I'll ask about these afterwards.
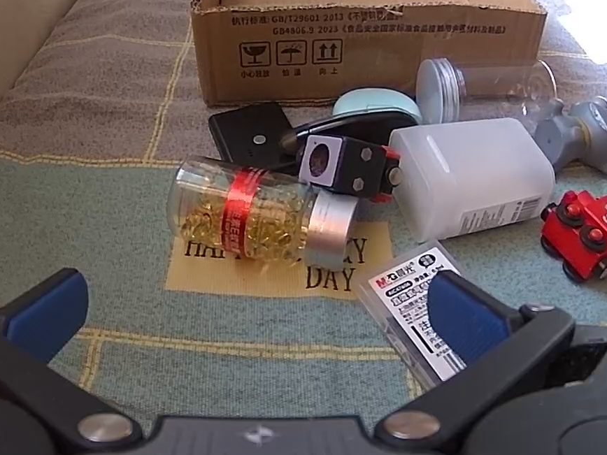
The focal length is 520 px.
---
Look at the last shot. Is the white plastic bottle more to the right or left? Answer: Right
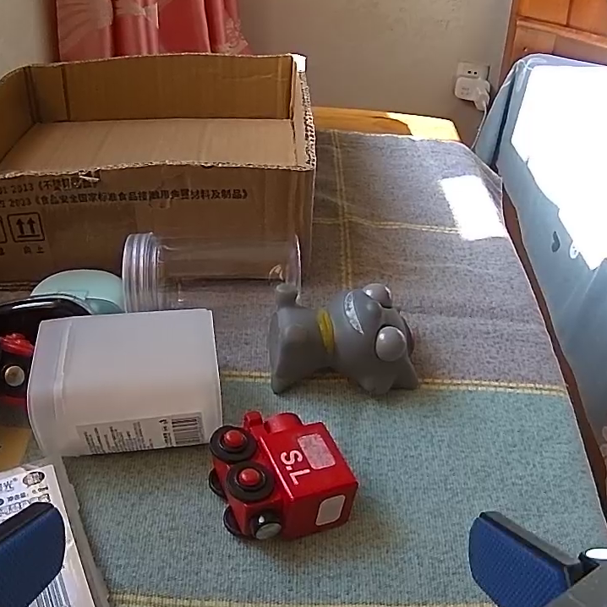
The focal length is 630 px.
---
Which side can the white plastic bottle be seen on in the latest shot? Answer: Left
